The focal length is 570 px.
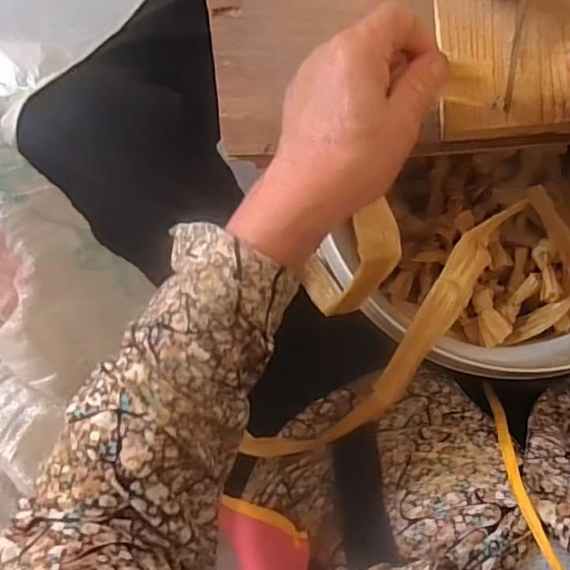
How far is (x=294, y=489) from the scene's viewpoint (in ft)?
1.296

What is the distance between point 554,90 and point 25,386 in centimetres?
39.1

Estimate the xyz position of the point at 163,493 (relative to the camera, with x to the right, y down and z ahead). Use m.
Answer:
(-0.056, 0.103, 0.291)

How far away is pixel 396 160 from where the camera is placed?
0.290 metres

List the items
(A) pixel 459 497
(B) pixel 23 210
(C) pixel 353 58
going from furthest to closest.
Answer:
1. (B) pixel 23 210
2. (A) pixel 459 497
3. (C) pixel 353 58

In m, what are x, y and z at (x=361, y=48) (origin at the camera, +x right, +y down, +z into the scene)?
(0.040, -0.114, 0.283)

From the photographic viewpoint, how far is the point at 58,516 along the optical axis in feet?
0.928

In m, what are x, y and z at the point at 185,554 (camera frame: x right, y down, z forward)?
(-0.049, 0.141, 0.306)

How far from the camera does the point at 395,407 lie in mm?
407

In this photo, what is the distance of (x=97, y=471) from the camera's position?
288mm

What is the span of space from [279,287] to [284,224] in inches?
1.29

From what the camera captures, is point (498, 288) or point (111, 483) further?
point (498, 288)

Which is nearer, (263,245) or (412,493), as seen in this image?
(263,245)

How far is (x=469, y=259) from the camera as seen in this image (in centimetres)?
38.7

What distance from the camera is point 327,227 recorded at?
0.955ft

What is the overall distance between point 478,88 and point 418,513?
24.9 centimetres

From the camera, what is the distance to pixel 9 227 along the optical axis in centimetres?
37.3

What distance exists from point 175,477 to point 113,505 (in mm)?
32

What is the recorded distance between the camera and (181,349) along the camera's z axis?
0.960 ft

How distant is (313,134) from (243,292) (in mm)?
84

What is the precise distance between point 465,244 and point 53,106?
307mm

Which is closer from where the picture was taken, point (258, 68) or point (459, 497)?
point (459, 497)

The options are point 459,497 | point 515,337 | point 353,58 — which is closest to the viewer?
point 353,58
